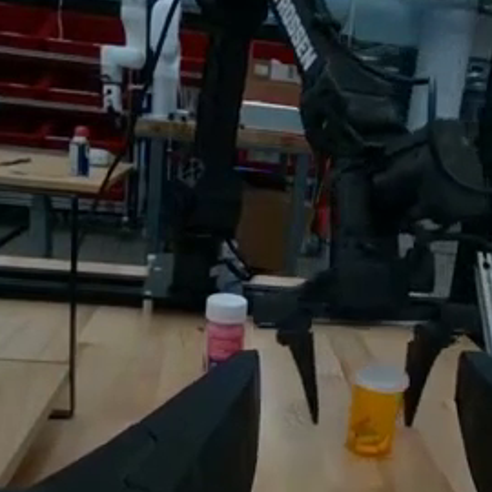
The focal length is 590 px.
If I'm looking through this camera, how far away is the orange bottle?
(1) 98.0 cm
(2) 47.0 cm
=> (2)
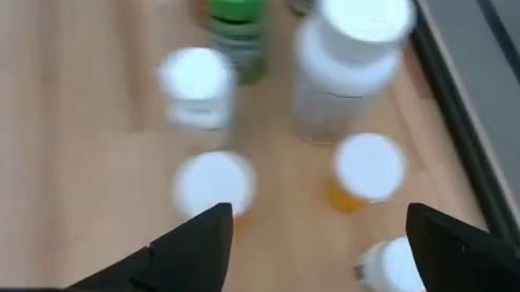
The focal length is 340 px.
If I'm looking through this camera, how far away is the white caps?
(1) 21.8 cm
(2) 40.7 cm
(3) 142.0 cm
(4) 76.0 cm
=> (1)
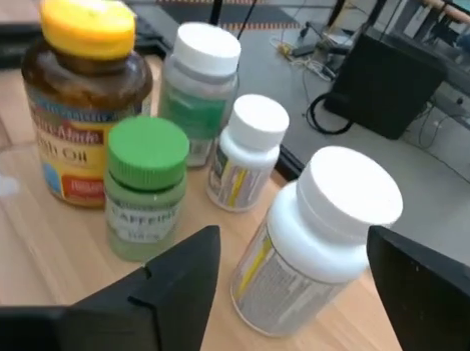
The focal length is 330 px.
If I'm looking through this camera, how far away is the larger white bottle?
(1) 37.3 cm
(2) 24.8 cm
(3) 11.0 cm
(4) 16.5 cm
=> (4)
